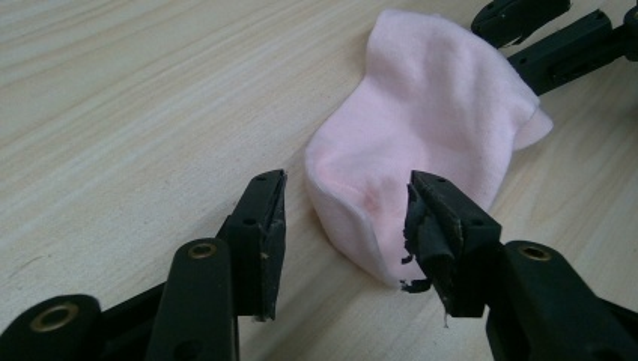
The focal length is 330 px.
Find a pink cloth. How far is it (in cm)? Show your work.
Location: (440, 113)
Edge pixels: (350, 96), (487, 206)
Size in the image = √((487 - 350)² + (206 - 96)²) = 176 px
True size ≈ 7.7 cm
Distance = focal length × true size / size in the image = 330 × 7.7 / 176 = 14.4 cm
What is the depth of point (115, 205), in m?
0.12
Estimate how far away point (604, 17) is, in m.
0.13
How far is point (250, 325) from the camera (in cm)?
10.8
